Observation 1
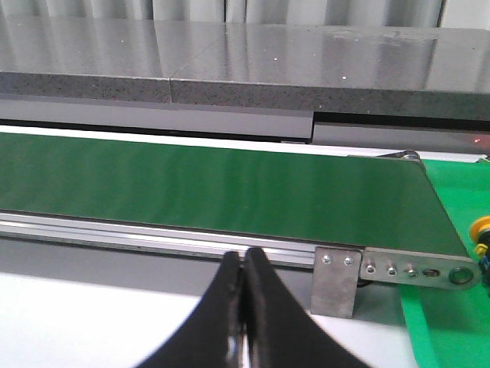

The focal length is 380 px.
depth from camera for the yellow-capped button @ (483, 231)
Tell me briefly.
0.373 metres.
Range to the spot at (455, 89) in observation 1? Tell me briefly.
Roughly 0.541 metres from the viewpoint.
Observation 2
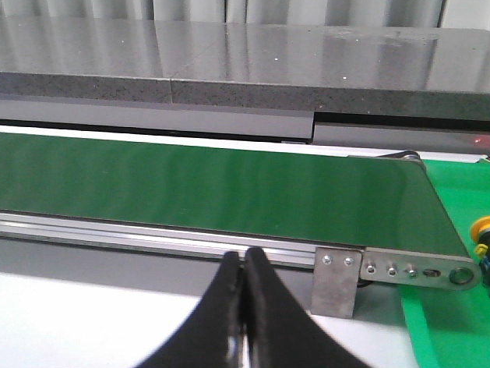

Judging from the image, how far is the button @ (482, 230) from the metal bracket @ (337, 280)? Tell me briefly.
Estimated: 0.177 metres.
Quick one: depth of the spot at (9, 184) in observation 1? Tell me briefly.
Somewhere near 0.359 metres.
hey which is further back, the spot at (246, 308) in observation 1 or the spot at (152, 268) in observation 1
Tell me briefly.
Looks like the spot at (152, 268) in observation 1.
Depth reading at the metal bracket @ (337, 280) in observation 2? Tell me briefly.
About 0.300 metres from the camera.
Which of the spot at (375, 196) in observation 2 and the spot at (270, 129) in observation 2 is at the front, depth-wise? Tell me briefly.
The spot at (375, 196) in observation 2 sits closer.
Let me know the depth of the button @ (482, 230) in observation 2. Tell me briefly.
Close to 0.377 metres.
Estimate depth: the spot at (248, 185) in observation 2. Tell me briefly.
It's about 0.363 metres away.
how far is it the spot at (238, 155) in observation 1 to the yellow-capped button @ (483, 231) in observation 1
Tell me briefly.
~0.251 metres
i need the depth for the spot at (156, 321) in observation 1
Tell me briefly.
I'd estimate 0.314 metres.
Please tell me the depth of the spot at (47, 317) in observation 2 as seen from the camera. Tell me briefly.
Somewhere near 0.316 metres.
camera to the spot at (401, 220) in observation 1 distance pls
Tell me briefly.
It's 0.316 metres away.
